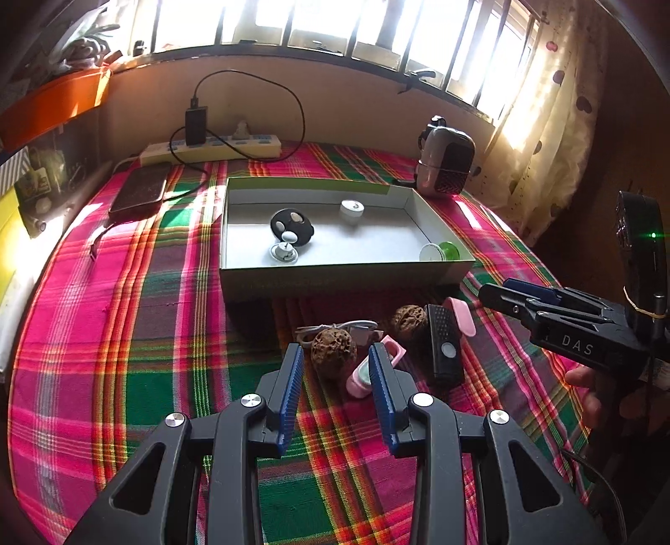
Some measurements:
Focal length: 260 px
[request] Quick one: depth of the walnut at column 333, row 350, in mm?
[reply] 146 millimeters
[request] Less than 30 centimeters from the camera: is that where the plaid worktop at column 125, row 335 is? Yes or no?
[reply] Yes
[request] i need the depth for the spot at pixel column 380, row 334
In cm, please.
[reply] 18.3 centimeters
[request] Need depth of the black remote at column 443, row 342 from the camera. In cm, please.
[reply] 17.4 centimeters
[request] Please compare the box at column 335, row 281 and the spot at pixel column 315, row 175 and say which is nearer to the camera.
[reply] The box at column 335, row 281
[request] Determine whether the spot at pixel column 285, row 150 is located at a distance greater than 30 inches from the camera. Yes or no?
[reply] No
